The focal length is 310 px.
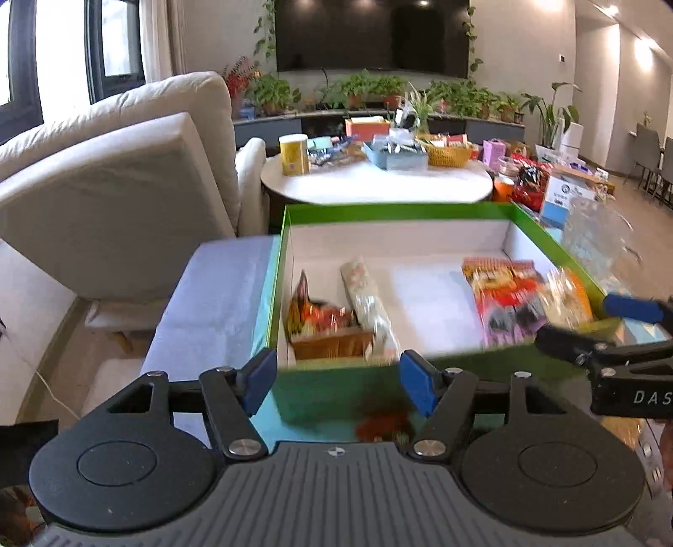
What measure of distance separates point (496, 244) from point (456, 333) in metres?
0.164

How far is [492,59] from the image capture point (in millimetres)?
1972

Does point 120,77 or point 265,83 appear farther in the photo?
point 265,83

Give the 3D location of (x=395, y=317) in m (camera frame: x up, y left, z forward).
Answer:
(-0.031, -0.054, 0.281)

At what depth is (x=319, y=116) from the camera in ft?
6.763

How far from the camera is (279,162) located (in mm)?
1013

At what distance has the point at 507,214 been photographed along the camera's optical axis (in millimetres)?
335

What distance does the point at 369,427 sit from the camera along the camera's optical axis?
0.640 ft

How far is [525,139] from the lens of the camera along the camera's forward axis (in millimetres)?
2388

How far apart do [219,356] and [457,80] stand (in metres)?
2.786

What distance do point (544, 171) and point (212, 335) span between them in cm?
107.5

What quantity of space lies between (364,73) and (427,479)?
8.374ft

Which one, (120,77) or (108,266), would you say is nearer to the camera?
(108,266)

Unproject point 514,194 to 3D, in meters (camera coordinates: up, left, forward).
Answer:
(0.285, -0.577, 0.878)

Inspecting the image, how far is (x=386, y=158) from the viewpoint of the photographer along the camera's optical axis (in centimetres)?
87.1

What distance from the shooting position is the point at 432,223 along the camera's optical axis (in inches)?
13.31

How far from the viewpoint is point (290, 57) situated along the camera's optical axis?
74.35 inches

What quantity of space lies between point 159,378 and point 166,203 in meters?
0.479

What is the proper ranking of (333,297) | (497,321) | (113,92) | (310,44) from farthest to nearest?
(310,44)
(113,92)
(333,297)
(497,321)

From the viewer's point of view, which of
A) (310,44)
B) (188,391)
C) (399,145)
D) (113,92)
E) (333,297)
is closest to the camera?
(188,391)

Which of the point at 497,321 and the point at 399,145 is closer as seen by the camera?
the point at 497,321

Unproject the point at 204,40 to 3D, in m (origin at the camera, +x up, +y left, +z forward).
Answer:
(1.806, 0.981, 1.682)

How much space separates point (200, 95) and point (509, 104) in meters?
2.756
